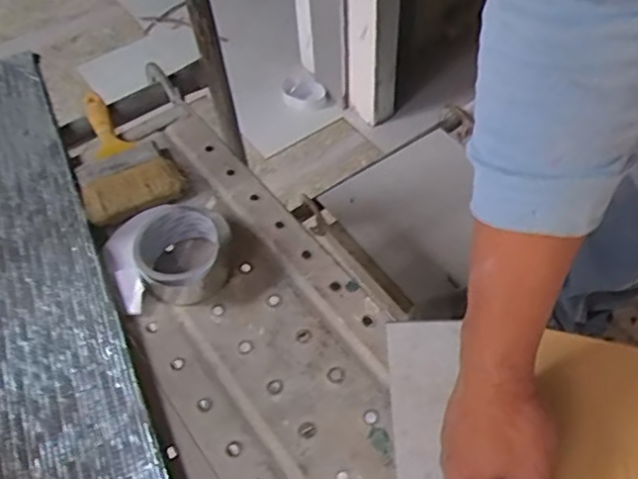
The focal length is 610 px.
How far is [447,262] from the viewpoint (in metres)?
1.020

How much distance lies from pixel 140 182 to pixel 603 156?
0.468 metres

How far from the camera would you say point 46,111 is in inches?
28.26

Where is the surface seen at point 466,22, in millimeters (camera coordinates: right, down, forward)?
(510, -751, 2123)

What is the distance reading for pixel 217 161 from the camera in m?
0.694

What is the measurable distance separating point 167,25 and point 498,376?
195.7 cm

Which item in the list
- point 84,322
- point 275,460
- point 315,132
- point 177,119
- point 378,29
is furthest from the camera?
point 315,132

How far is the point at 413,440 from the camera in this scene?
1.647ft

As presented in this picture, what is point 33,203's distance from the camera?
2.111ft

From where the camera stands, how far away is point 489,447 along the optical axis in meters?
0.400

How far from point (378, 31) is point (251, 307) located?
1.270 m

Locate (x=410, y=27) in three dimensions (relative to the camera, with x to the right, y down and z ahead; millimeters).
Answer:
(270, -630, 1824)

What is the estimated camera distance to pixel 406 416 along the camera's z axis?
0.516m

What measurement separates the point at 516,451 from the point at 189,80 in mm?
599

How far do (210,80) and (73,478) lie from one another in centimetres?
51.5

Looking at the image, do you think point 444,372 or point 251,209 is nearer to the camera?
point 444,372

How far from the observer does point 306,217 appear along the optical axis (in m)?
1.130

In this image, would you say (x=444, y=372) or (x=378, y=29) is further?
(x=378, y=29)

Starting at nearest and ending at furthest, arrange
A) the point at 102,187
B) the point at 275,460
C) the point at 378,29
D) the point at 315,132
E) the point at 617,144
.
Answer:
the point at 617,144, the point at 275,460, the point at 102,187, the point at 378,29, the point at 315,132

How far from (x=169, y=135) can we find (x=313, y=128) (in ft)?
3.886

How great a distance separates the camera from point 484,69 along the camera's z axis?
34.5 centimetres

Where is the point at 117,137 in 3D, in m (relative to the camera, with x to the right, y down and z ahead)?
(-0.231, -0.117, 0.701)

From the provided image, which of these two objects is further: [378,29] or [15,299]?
[378,29]
